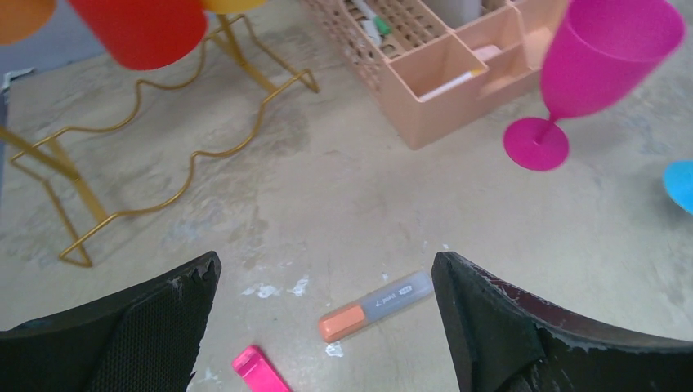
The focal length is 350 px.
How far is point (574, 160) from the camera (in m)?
0.399
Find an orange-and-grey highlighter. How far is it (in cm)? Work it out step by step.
Position in the image: (391, 298)
Edge pixels: (369, 294), (381, 317)
Size in the image = √((381 - 369)² + (317 - 294)²) = 26 px
Physical size ≈ 2.4 cm
Depth = focal length · physical size / size in the image = 350 · 2.4 / 26 = 32.3 cm
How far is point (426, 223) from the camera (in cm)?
38.1
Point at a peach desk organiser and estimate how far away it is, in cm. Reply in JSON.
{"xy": [424, 56], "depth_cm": 38.3}
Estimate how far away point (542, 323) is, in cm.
7.6
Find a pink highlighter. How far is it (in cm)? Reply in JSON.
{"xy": [251, 365], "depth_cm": 32.3}
